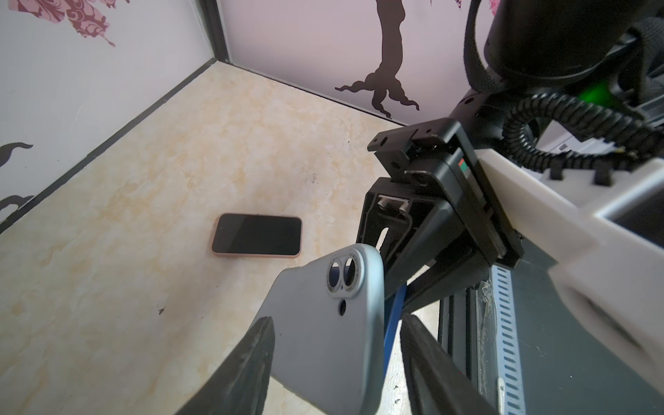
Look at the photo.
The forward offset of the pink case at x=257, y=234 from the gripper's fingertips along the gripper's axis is 27.8 cm.
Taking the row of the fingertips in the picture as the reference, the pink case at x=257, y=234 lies above it.
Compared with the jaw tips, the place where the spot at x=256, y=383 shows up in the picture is lower.
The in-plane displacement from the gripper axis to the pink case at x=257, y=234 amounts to 13.4 cm left and 15.0 cm down.
